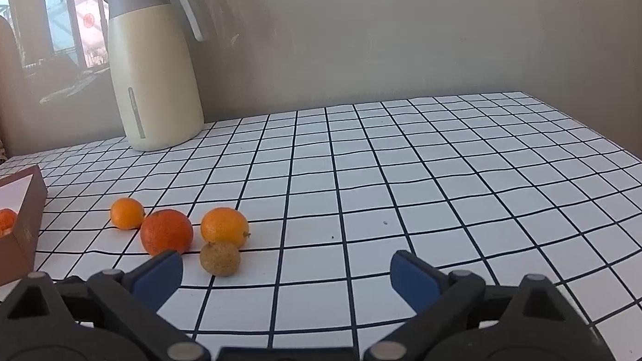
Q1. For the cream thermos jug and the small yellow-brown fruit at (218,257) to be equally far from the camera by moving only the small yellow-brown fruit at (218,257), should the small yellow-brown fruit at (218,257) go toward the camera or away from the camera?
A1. Away from the camera

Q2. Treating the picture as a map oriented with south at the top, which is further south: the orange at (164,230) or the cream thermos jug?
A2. The cream thermos jug

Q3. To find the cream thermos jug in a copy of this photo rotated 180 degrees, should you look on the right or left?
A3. Right

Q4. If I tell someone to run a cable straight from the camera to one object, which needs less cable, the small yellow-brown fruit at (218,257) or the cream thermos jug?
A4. The small yellow-brown fruit

